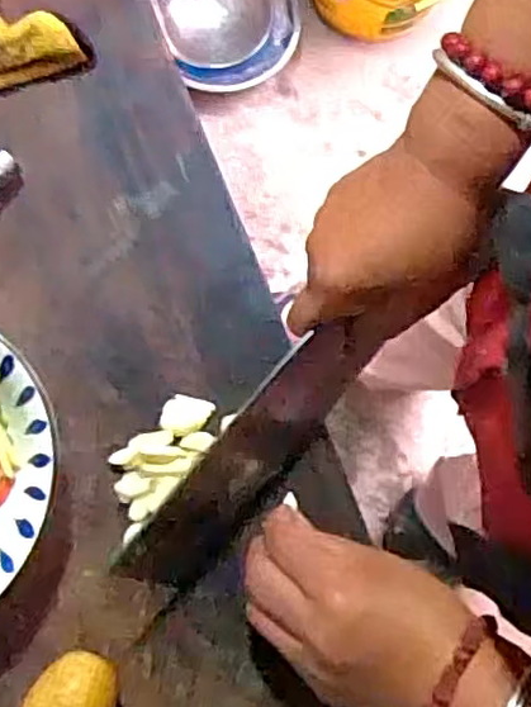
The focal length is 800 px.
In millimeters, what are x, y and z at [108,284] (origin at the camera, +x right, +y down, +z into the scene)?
(-100, -45, 509)

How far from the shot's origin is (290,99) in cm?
130.3

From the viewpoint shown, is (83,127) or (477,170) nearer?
(477,170)

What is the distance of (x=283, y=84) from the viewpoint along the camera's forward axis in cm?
128.9

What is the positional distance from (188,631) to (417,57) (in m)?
1.144

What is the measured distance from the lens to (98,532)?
1.635 ft

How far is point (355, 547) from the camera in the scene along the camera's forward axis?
449 mm

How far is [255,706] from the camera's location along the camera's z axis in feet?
1.622

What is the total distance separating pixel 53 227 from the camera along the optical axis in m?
0.505

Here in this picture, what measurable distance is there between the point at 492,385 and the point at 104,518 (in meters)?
0.255

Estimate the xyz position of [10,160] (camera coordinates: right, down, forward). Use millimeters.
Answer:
(-163, -124, 500)

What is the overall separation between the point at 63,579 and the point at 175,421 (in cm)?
11.1

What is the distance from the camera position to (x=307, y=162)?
4.393ft

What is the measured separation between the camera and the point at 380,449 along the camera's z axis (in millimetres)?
1253

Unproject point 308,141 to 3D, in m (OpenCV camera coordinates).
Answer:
(0.074, -0.367, 1.335)

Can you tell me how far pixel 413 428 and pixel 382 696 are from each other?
2.794ft

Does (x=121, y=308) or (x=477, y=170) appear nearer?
(x=477, y=170)

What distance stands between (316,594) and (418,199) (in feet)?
0.649

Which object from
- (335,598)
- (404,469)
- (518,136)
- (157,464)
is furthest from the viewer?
(404,469)

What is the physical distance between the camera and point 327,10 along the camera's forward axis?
1.259 metres

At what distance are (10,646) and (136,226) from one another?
0.840ft

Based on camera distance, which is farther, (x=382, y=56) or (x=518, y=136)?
(x=382, y=56)

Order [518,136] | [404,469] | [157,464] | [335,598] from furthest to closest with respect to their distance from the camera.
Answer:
1. [404,469]
2. [157,464]
3. [335,598]
4. [518,136]
